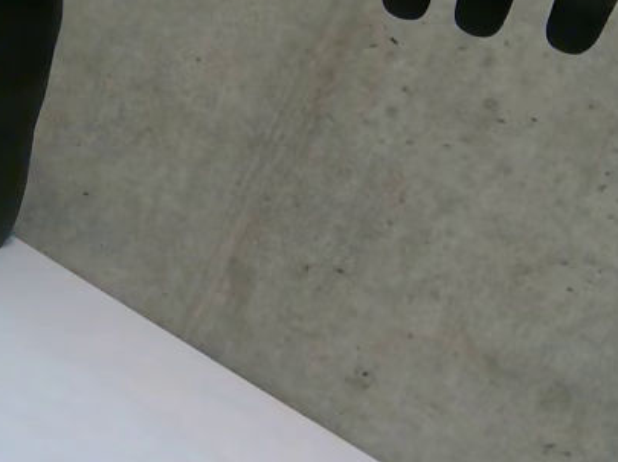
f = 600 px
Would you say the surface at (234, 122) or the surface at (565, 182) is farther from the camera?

The surface at (234, 122), it's more distant.

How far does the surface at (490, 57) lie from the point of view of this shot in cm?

63.4 centimeters.

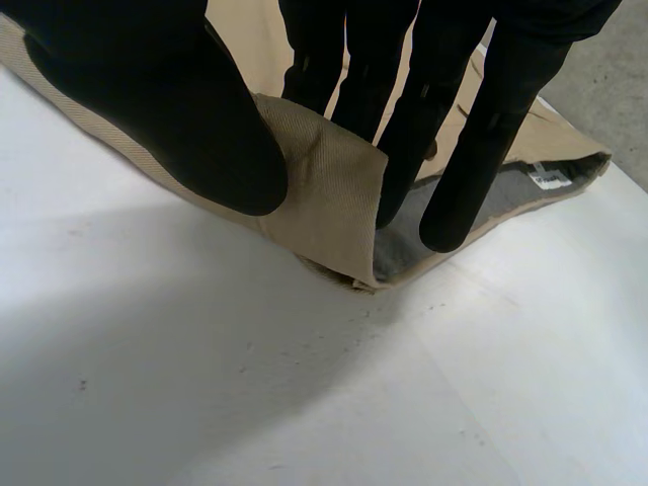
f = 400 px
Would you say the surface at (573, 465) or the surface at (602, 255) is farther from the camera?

The surface at (602, 255), it's more distant.

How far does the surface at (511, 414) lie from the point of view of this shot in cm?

14.4 centimeters.

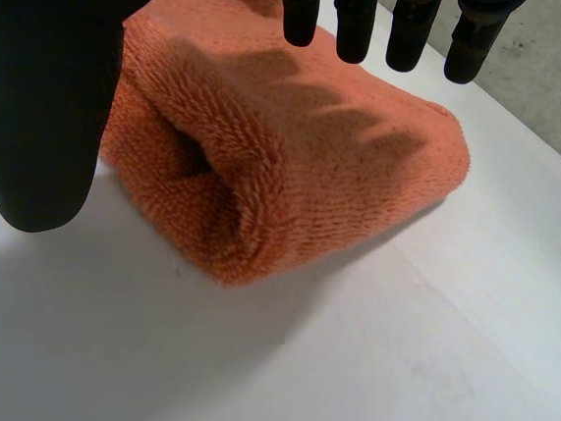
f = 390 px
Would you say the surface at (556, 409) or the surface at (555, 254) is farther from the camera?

The surface at (555, 254), it's more distant.

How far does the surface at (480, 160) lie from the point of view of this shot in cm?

33.0 centimeters.

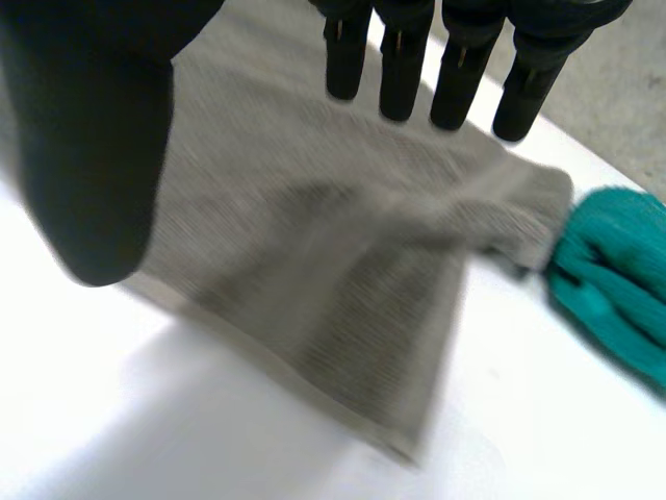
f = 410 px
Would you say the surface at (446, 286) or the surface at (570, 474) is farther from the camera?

The surface at (446, 286), it's more distant.

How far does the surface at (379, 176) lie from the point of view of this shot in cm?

30.4 centimeters.

